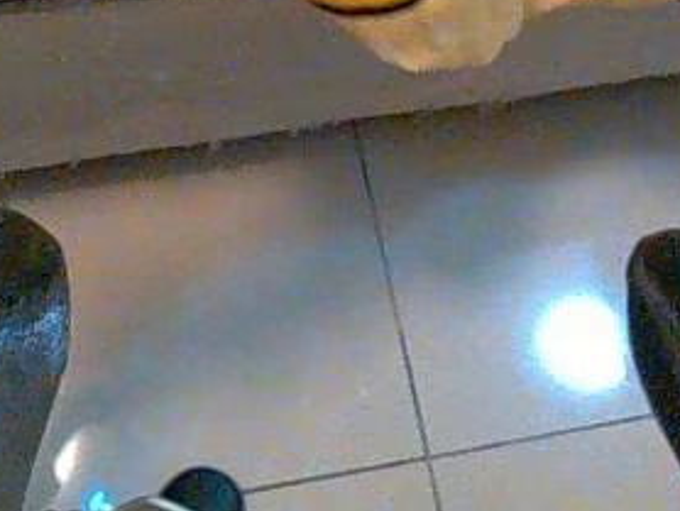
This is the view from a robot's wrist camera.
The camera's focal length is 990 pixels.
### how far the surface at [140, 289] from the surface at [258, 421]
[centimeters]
12.2 centimeters

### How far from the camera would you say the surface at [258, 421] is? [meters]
It's about 0.683 meters away.

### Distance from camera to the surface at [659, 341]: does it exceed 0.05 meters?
Yes

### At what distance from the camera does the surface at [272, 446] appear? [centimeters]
Approximately 67.9 centimeters.

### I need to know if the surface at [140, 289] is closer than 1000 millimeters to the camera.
Yes

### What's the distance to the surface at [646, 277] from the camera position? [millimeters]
The camera is 102 millimeters from the surface at [646, 277].

